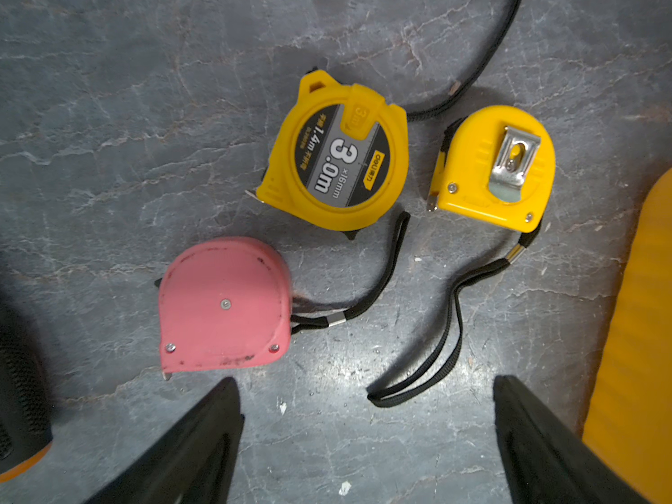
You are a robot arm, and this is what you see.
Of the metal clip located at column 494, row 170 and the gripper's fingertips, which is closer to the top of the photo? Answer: The metal clip located at column 494, row 170 is nearer the top of the photo than the gripper's fingertips.
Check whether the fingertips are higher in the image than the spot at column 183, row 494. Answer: Yes.
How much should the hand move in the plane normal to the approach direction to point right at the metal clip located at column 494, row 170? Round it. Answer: You'd move 6 cm to the right and 5 cm up.
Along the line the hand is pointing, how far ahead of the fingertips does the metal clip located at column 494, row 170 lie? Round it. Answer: 8 cm more.
